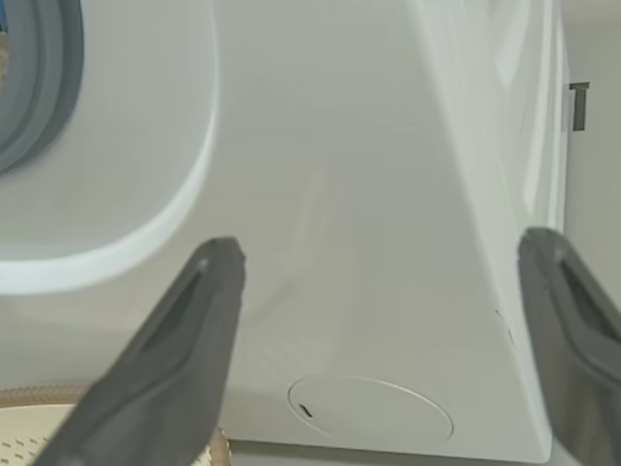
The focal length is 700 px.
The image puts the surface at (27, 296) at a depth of 16 in.
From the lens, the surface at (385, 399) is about 15 in away.
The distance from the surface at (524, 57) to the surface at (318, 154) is 7 in.
